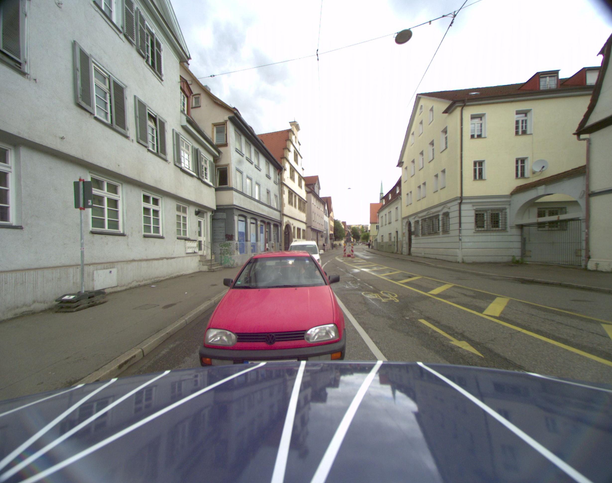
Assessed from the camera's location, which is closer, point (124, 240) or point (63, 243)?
point (63, 243)

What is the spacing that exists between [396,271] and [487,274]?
14.1 ft

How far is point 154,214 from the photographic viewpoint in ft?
29.6

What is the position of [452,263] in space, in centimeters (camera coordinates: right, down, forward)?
(1029, 160, 1608)

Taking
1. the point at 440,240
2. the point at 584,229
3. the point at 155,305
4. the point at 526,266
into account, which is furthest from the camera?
the point at 440,240

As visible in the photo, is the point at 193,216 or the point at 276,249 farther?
the point at 276,249

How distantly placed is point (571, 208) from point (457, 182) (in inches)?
281

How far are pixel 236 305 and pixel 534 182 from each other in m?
20.4

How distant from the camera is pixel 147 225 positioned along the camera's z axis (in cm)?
839

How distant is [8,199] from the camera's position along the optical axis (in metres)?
4.48

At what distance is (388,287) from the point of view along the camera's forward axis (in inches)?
328

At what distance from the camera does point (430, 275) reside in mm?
11527

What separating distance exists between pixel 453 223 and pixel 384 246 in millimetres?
21763

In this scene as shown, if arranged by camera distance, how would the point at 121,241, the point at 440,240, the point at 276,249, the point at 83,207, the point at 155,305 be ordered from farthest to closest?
the point at 276,249 > the point at 440,240 > the point at 121,241 > the point at 155,305 > the point at 83,207

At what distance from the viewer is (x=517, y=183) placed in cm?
1516

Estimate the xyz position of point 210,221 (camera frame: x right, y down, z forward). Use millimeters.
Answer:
(-5696, -1171, 13417)

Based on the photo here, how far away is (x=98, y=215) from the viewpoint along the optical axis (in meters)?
6.47

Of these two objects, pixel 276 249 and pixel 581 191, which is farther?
pixel 276 249

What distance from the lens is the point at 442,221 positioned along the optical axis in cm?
1804

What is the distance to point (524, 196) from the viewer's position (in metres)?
14.4

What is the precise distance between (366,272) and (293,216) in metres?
16.6

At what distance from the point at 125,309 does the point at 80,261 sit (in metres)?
1.82

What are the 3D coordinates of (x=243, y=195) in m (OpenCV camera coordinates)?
(-4.34, -3.13, 15.64)
